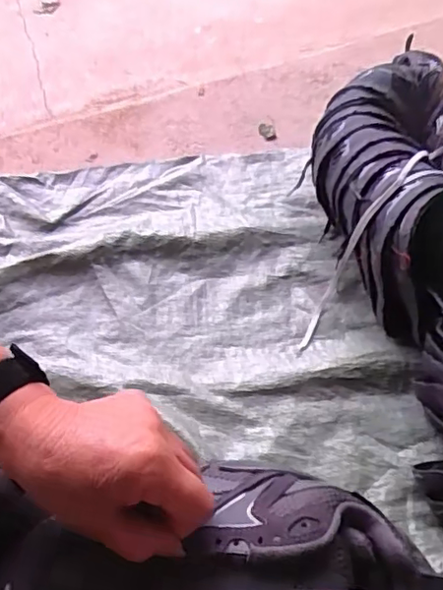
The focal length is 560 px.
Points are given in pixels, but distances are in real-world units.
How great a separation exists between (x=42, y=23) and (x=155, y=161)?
658mm

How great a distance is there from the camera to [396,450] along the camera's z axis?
824mm

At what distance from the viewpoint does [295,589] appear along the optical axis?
30.1 cm

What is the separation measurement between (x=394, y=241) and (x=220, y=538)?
0.585 metres

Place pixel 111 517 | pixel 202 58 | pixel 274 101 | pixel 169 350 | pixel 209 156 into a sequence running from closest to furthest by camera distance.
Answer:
pixel 111 517, pixel 169 350, pixel 209 156, pixel 274 101, pixel 202 58

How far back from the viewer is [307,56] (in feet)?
4.623

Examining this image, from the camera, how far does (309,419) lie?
833 mm

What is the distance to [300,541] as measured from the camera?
305 mm

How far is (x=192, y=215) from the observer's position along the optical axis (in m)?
1.028

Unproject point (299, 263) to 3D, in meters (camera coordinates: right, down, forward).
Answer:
(0.130, -0.053, 0.990)

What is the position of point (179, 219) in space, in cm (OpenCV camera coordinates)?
(-8.0, -13.6, 102.0)

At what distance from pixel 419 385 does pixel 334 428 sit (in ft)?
0.429

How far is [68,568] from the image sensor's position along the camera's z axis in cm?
31.0

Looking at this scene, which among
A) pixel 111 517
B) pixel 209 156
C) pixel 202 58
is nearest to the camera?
pixel 111 517

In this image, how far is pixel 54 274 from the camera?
925mm

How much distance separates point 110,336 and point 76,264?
14.6 centimetres

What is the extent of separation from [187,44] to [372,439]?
1060 millimetres

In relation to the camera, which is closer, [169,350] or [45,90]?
[169,350]

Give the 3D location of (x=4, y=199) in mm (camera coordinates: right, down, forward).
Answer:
(-416, -183, 1030)

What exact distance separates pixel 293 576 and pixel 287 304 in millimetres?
671

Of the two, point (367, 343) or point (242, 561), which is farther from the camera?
point (367, 343)

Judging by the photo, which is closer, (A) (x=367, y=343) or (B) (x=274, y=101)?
(A) (x=367, y=343)

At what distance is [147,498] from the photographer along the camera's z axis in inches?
11.33
